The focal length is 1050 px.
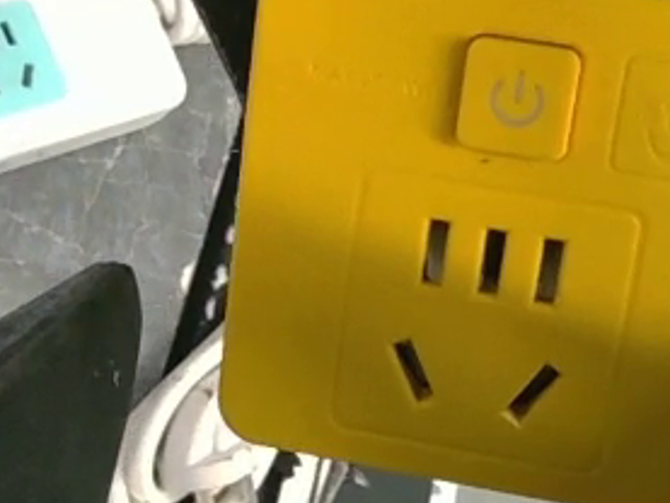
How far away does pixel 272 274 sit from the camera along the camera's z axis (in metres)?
0.120

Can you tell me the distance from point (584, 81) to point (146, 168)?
0.288 m

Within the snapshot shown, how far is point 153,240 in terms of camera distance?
0.375m

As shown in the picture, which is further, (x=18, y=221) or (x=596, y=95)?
(x=18, y=221)

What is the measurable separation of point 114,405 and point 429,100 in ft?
0.203

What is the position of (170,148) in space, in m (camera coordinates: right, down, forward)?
(-0.059, -0.038, 0.386)

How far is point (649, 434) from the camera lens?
11.5 cm

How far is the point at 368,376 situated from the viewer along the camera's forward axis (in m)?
0.120

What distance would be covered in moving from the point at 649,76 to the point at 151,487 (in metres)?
0.262

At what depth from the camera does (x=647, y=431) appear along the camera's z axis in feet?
0.378

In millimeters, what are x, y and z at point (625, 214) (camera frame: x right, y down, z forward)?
(31, -4, 109)

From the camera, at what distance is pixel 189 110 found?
0.394 m

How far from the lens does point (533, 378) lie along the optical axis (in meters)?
0.116

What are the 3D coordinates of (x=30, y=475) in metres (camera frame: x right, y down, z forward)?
(-0.031, 0.023, 0.114)

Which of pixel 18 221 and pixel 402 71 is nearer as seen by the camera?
pixel 402 71

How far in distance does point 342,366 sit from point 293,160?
0.079 feet

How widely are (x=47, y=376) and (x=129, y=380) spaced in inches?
1.30

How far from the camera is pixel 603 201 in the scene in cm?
10.9

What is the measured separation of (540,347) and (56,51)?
25.5cm

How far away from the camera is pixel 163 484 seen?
0.336 m
